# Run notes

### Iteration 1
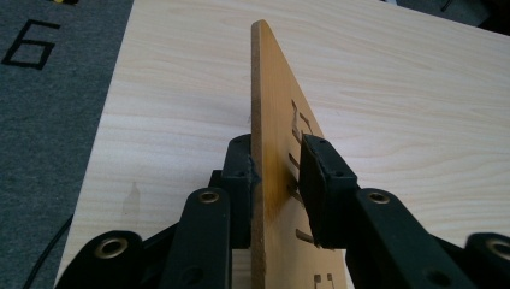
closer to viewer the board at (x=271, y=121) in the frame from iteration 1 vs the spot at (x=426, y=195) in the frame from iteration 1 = board at (x=271, y=121) in the frame from iteration 1
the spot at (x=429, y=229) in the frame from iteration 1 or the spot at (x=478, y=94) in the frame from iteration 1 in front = spot at (x=429, y=229) in the frame from iteration 1

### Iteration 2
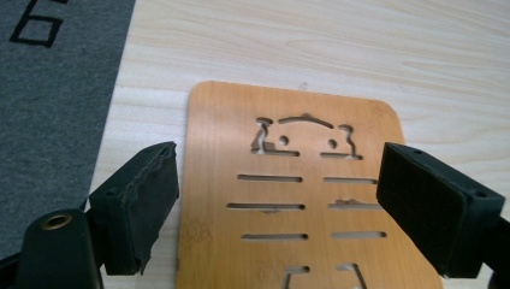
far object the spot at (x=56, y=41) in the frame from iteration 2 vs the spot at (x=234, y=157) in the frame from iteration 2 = spot at (x=56, y=41) in the frame from iteration 2
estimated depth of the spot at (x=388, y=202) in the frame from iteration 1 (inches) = 3
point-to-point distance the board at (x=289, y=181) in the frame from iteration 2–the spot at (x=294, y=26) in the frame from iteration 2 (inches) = 5
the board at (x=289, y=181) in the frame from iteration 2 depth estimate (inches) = 6
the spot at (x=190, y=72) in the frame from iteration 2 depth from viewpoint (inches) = 6
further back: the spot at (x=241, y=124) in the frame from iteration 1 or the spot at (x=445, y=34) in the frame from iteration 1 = spot at (x=445, y=34) in the frame from iteration 1
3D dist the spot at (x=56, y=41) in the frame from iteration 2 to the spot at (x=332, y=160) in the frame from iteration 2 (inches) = 38
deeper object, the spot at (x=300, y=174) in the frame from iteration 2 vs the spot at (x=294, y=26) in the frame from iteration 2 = spot at (x=294, y=26) in the frame from iteration 2
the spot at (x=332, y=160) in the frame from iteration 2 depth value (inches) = 6
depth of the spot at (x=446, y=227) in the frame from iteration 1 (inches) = 9
